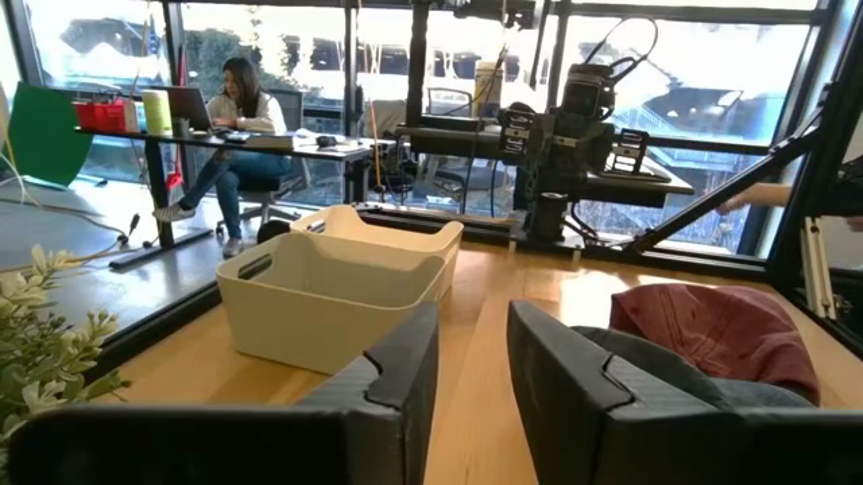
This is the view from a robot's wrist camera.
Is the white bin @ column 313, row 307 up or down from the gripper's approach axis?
down
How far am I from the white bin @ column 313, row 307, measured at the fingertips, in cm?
27.9 cm
